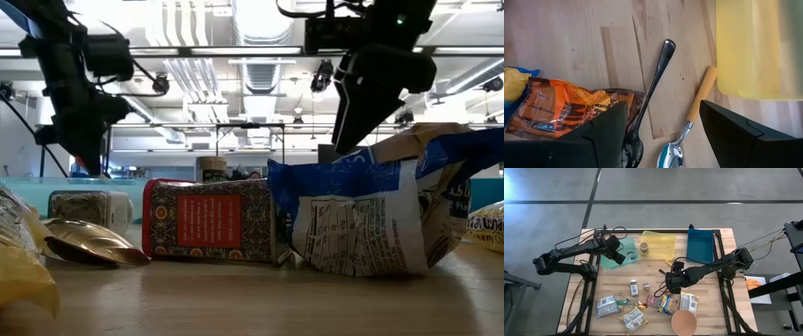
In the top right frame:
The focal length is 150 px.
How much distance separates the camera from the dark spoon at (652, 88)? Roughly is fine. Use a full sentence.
The photo places the dark spoon at (652, 88) at a depth of 20 cm.
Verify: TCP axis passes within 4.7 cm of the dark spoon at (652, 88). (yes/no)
Yes
